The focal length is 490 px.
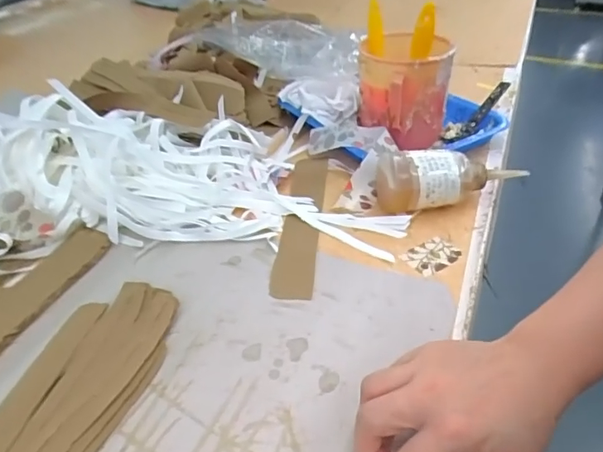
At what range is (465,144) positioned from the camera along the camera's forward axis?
1.993 ft

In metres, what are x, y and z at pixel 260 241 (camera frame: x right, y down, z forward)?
(-0.042, 0.016, 0.505)

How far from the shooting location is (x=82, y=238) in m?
0.507

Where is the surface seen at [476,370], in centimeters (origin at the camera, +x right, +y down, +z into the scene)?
(10.6, 8.7, 29.6)

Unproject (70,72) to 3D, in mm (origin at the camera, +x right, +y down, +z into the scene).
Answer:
(-505, -337, 1074)

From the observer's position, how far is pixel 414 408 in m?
0.288

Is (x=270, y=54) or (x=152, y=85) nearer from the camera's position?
(x=152, y=85)

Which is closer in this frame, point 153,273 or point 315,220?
point 153,273

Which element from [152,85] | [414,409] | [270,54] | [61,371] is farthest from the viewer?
[270,54]

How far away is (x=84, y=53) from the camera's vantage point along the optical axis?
1079 millimetres

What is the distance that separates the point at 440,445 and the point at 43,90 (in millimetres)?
1070

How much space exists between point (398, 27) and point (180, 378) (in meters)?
1.755

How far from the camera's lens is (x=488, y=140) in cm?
62.9

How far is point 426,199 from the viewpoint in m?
0.512

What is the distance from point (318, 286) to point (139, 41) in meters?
0.842

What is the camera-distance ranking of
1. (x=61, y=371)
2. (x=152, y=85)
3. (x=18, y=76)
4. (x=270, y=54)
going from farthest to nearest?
(x=18, y=76) > (x=270, y=54) > (x=152, y=85) > (x=61, y=371)

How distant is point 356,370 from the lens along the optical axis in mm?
378

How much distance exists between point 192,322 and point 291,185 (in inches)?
9.24

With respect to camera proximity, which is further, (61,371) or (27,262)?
(27,262)

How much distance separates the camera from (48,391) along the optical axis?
0.364 metres

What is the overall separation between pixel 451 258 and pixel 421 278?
1.68 inches

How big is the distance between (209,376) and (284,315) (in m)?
0.084

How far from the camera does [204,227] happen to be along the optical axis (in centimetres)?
50.8
